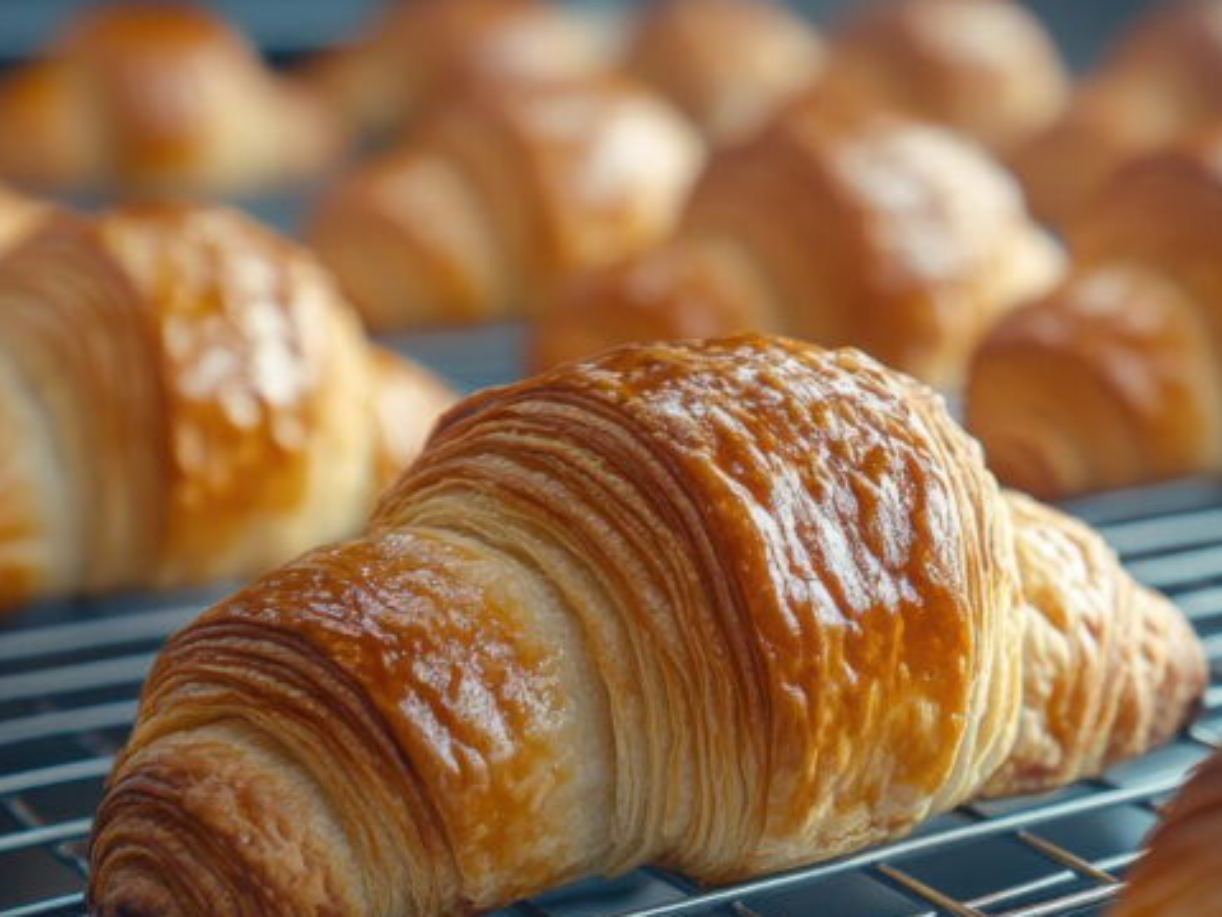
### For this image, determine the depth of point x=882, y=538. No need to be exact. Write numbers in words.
seventeen inches

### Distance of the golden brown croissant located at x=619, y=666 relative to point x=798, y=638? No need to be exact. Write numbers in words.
one inch

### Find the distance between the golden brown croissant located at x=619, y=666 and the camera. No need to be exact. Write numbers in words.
seventeen inches

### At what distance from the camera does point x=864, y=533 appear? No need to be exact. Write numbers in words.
seventeen inches

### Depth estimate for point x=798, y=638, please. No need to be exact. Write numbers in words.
seventeen inches

